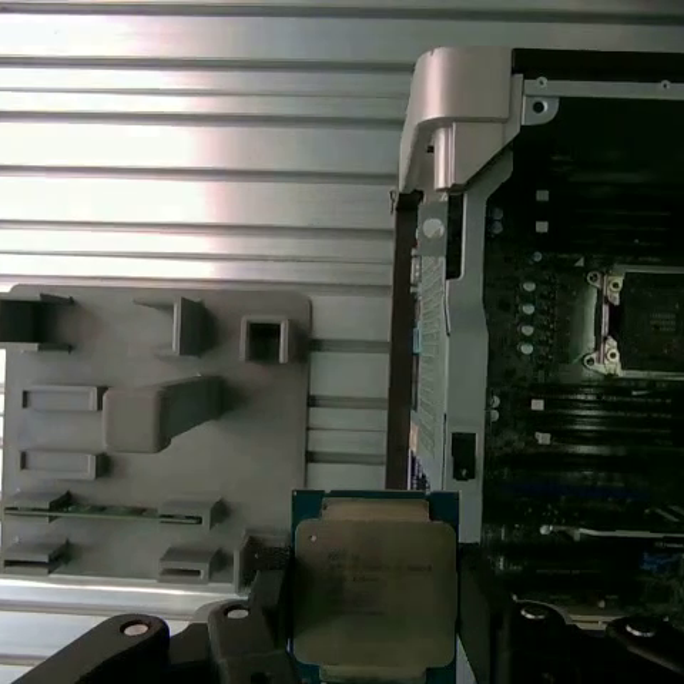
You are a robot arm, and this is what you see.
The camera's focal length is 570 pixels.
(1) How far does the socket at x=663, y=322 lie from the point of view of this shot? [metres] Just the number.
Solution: 0.373
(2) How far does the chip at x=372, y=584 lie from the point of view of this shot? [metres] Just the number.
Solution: 0.147
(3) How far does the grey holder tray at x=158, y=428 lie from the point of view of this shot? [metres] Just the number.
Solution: 0.262
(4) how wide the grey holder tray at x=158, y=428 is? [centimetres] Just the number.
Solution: 21.7
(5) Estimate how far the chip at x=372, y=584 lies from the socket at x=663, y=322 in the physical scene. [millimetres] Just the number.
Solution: 316
